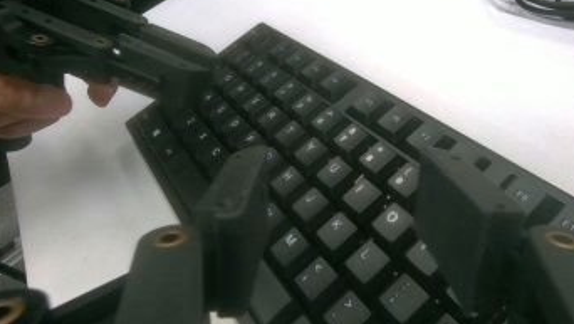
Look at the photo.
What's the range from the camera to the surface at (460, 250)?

About 7.9 centimeters

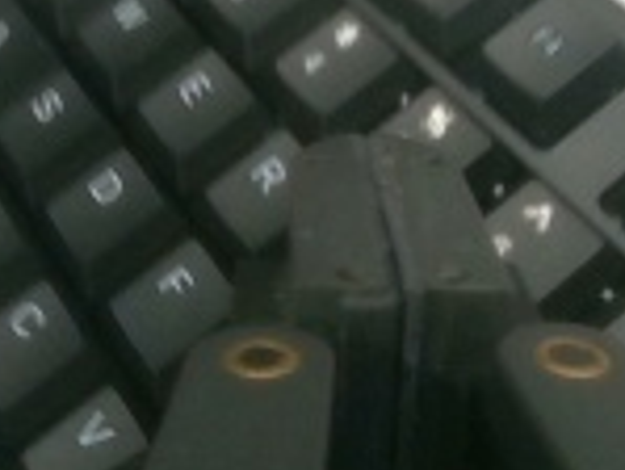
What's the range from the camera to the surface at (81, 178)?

About 12.9 centimeters

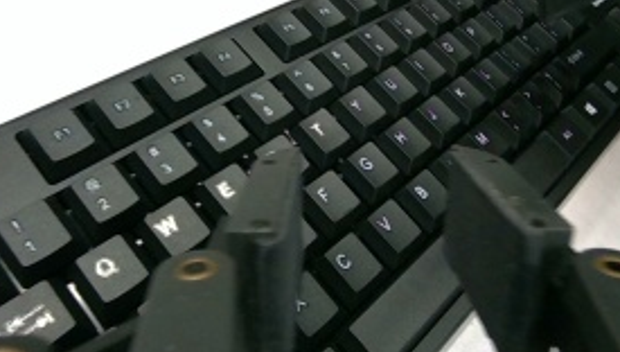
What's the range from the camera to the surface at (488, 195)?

About 8.1 centimeters

